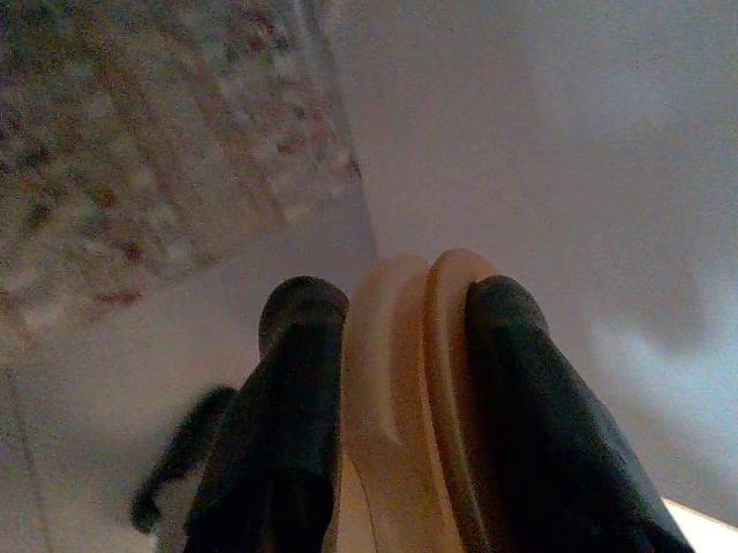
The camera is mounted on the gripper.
how far is pixel (452, 137) from pixel (390, 316) in real life
A rough figure will do. Say it as you would aloud.

three hundred seventy-seven millimetres

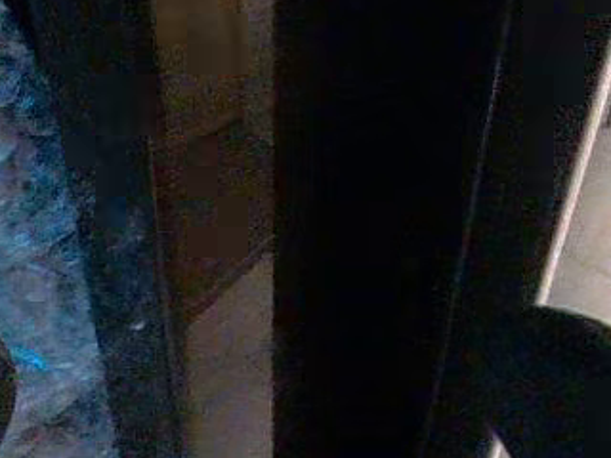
how far is pixel (63, 168) from pixel (571, 384) in real life
A rough figure will do. Say it as you would aloud.

seventy-five millimetres

